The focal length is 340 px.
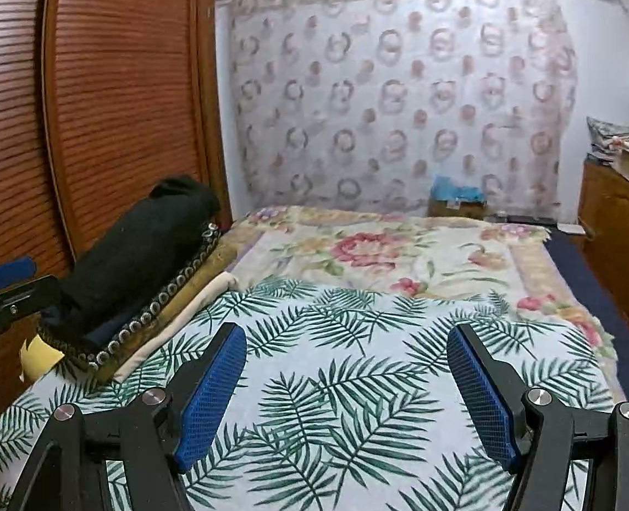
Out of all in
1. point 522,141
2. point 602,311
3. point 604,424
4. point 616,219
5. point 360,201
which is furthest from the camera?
point 360,201

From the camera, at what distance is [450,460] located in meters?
0.219

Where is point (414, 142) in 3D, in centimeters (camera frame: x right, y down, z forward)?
(59.2, -67.7, 192.7)

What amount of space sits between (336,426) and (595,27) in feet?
7.883

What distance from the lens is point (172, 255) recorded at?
426 mm

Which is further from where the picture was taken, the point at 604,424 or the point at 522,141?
the point at 522,141

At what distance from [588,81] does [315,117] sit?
1.762 metres

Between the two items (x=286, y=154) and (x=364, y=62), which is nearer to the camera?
(x=364, y=62)

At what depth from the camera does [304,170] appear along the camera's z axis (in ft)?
7.314

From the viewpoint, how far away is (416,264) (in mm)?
1066

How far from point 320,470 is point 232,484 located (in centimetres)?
7.0

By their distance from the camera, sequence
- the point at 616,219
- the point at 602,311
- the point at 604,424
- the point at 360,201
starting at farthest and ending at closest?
the point at 360,201
the point at 616,219
the point at 602,311
the point at 604,424

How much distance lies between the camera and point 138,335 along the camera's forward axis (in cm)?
36.4

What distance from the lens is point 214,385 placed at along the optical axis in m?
0.099

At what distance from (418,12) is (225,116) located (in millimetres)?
1418

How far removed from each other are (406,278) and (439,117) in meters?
1.286

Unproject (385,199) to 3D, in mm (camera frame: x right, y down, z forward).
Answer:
(443, -353, 2131)

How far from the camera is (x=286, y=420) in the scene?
0.280 m

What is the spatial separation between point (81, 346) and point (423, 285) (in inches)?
33.52

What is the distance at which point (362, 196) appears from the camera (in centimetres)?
217.5

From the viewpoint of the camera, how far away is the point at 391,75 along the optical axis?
179.3 cm

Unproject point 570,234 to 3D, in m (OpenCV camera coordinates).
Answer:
(1.506, -0.105, 1.626)

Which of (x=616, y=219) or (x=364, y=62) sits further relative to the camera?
(x=364, y=62)
